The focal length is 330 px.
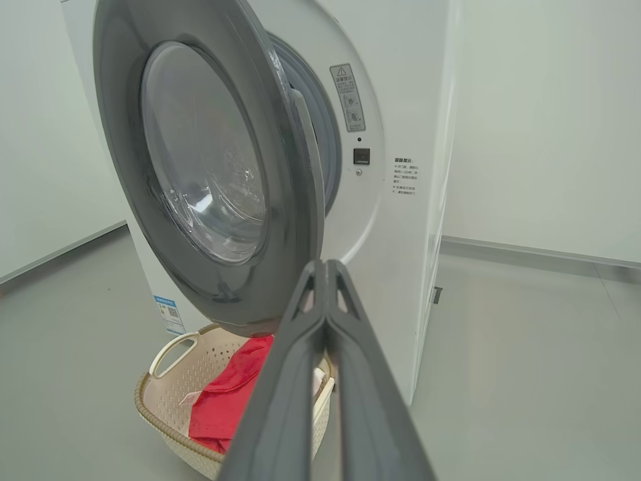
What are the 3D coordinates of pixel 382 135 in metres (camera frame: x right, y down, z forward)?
(0.074, -0.128, 0.400)

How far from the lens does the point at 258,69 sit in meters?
0.244

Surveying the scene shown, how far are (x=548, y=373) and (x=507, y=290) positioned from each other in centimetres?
29.6

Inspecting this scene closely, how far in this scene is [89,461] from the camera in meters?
0.541

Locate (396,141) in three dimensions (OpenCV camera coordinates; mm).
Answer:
(88, -117, 387)

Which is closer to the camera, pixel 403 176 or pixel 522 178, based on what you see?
pixel 403 176

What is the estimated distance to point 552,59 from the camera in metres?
0.775

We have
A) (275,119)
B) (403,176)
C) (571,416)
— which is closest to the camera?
(275,119)

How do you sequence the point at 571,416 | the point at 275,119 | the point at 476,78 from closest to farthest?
the point at 275,119
the point at 571,416
the point at 476,78

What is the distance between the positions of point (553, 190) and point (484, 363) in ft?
1.761

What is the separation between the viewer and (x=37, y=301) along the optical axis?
100.3 cm

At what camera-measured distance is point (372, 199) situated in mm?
445

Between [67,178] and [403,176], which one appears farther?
[67,178]

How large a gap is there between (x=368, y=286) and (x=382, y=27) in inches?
13.05

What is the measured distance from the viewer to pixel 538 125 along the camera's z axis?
85.1 centimetres

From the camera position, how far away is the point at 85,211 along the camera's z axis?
1.184 metres

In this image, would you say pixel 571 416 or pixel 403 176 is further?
pixel 571 416

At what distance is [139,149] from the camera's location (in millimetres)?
458

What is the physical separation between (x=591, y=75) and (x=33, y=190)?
1.618 metres

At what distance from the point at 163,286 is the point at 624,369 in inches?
39.02

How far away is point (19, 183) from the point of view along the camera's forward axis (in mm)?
977

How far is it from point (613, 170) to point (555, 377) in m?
0.561

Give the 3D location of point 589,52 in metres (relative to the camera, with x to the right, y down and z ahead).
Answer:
(0.622, -0.435, 0.742)
